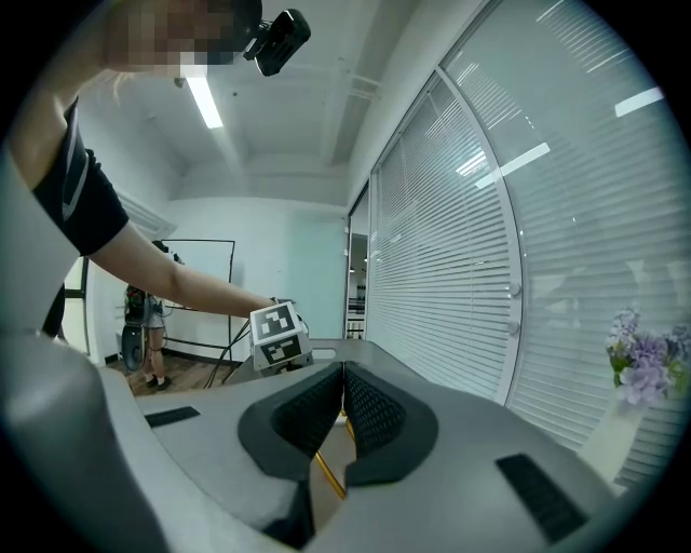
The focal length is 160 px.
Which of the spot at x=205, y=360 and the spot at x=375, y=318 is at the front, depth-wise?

the spot at x=375, y=318

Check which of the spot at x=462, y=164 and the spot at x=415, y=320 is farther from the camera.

the spot at x=415, y=320

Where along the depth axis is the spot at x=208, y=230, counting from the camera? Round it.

about 2.0m

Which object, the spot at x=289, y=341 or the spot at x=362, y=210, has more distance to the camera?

the spot at x=362, y=210

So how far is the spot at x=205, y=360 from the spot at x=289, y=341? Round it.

about 2.8m

